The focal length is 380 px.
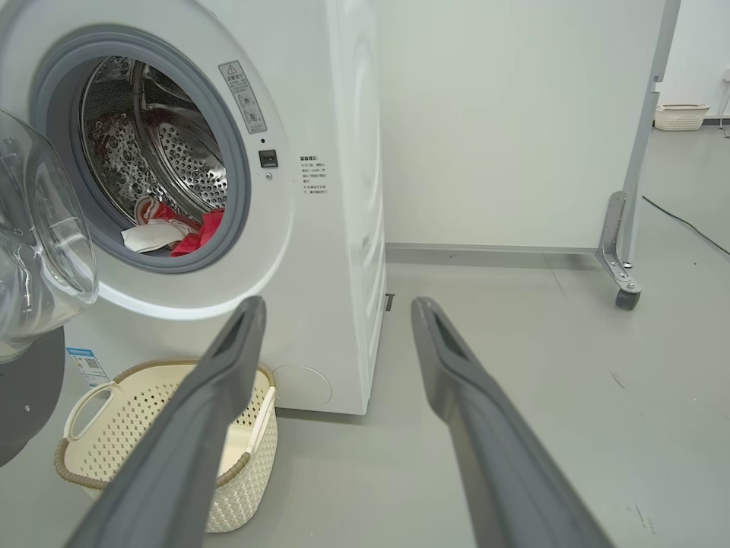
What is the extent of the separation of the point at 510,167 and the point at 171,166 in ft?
2.499

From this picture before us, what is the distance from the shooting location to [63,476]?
402mm

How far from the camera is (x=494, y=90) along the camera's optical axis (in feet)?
2.871

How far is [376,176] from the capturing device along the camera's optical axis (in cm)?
79.0

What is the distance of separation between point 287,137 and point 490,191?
0.690 metres

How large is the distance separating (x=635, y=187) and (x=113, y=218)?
110.4 cm

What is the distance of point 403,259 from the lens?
1.204 m

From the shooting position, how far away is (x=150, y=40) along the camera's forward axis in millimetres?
401

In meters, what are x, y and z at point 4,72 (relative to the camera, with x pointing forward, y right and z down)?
(0.434, -0.464, -0.263)

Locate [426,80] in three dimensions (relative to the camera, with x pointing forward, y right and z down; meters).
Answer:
(0.883, 0.133, -0.434)

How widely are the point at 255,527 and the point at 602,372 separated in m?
0.679

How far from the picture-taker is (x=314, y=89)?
0.399 metres

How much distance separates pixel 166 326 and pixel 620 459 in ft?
2.430

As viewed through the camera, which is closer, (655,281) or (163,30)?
(163,30)

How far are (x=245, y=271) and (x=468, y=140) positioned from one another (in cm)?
65.5

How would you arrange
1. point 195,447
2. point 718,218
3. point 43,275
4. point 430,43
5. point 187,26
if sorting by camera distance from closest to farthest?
point 195,447 < point 43,275 < point 187,26 < point 430,43 < point 718,218

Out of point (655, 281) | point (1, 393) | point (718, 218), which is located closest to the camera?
point (1, 393)

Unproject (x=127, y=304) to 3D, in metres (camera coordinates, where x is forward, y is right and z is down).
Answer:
(0.572, -0.391, 0.048)

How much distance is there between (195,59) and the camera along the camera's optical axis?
1.346 ft

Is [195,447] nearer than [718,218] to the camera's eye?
Yes

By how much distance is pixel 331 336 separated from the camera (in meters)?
0.553

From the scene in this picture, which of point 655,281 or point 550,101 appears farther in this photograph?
point 655,281

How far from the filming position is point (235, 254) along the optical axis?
1.714 feet
